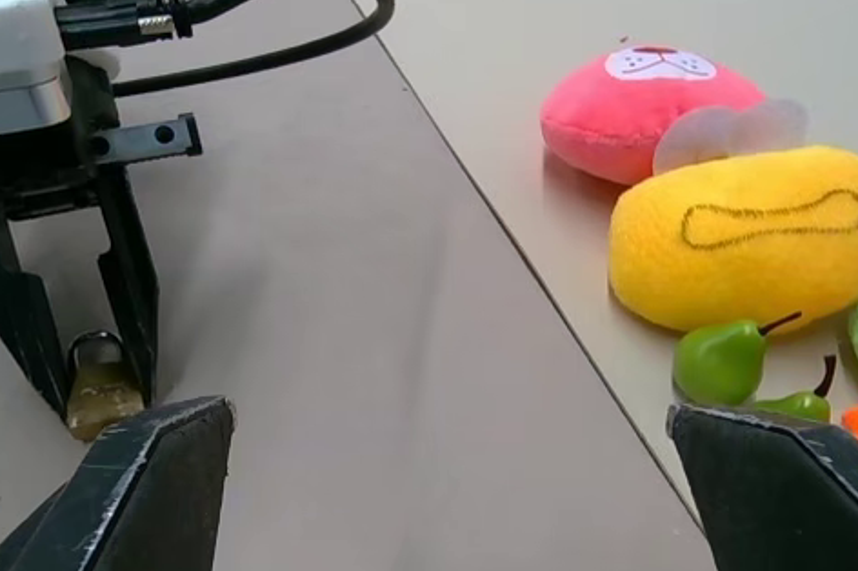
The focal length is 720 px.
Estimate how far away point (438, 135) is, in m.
0.320
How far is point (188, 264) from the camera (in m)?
0.264
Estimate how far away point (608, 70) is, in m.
0.271
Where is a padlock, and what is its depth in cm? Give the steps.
Position in the image: (102, 393)
Edges: (67, 397), (129, 367)
Apparent span = √((129 − 67)² + (397 − 367)²) = 69 px
Physical span ≈ 2.0 cm
Distance from the camera = focal length × physical span ÷ apparent span = 720 × 2.0 ÷ 69 = 20.9 cm
